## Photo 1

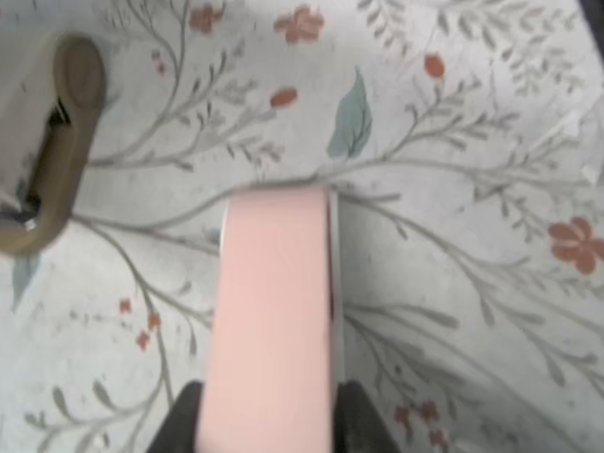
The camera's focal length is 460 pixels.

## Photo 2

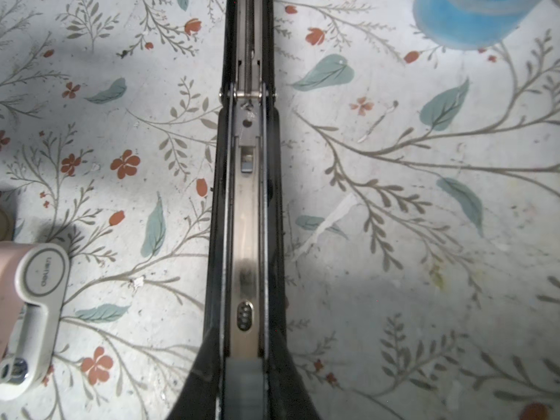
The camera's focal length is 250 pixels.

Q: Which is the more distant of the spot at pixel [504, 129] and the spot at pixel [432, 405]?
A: spot at pixel [504, 129]
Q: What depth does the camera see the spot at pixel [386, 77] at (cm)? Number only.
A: 13.9
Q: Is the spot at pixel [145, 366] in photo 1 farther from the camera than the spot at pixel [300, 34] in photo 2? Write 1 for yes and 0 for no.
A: 0
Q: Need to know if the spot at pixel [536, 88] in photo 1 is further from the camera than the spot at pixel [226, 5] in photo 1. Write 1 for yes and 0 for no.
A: 0
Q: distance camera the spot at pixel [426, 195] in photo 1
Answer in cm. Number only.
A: 13.2
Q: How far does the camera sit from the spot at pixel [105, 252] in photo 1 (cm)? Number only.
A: 13.6
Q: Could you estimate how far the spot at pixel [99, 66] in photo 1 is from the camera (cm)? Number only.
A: 14.8
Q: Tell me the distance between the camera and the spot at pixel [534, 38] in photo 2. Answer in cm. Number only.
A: 14.2
